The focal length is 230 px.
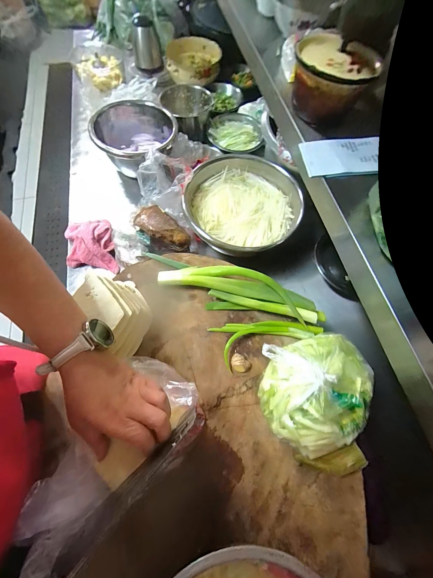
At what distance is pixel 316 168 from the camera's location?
15.66 inches

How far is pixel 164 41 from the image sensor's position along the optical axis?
3.320 ft

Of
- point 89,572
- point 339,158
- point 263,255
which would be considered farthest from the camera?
point 263,255

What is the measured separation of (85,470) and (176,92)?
2.970ft

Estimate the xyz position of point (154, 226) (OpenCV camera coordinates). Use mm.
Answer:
(-131, -132, 485)

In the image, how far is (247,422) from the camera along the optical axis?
1.103ft

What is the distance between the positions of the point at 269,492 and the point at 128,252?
461 mm

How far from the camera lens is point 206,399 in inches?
13.64

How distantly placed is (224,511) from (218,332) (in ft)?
0.763

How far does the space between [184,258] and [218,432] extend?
291 mm

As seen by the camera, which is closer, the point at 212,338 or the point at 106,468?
the point at 106,468

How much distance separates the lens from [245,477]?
313 millimetres

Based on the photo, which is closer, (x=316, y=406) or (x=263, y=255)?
(x=316, y=406)

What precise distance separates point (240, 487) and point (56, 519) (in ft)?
0.695

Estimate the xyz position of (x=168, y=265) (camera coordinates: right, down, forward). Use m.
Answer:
(-0.091, -0.044, 0.431)

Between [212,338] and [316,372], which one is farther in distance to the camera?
[212,338]

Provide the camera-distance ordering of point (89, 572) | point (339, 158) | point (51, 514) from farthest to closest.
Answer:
point (339, 158) → point (89, 572) → point (51, 514)

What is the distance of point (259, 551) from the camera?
8.79 inches

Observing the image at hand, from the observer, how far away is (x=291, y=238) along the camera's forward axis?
1.996 ft

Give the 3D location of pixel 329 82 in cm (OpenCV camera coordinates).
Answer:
(18.9, -34.4, 38.4)

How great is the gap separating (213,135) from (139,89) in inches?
10.04

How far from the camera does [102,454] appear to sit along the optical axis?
10.33 inches

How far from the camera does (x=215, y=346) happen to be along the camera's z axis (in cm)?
37.6
